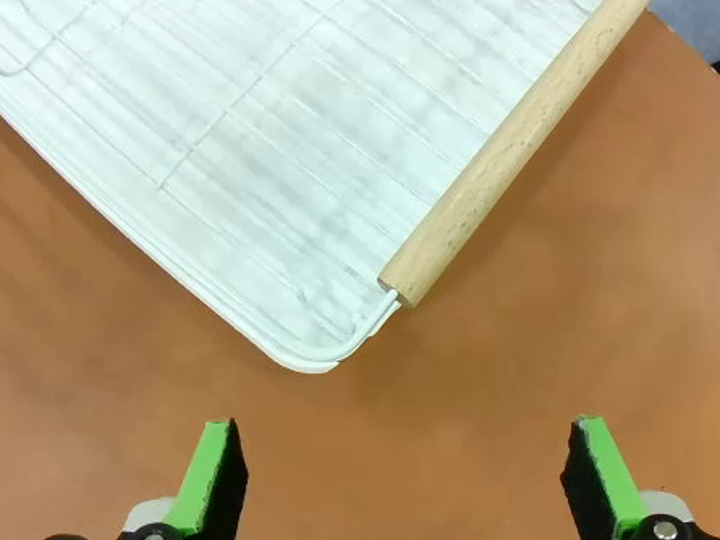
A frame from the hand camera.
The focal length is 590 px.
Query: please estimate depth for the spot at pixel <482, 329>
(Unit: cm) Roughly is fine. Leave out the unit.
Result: 31
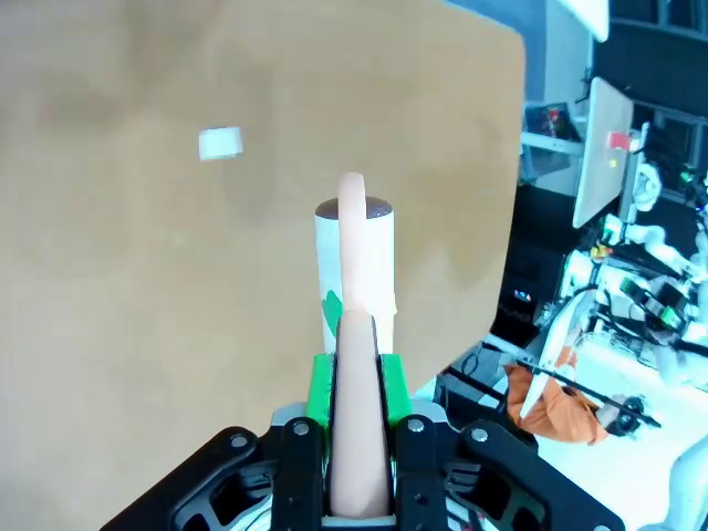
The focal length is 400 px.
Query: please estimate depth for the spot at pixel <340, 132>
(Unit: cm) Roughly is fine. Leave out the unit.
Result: 36
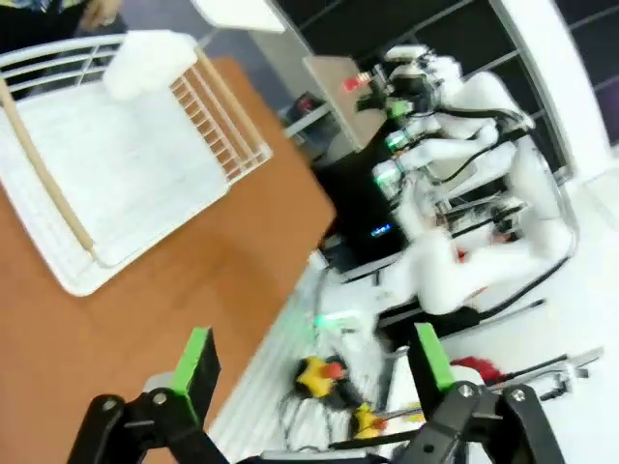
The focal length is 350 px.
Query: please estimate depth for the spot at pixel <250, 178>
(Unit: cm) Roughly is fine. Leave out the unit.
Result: 80
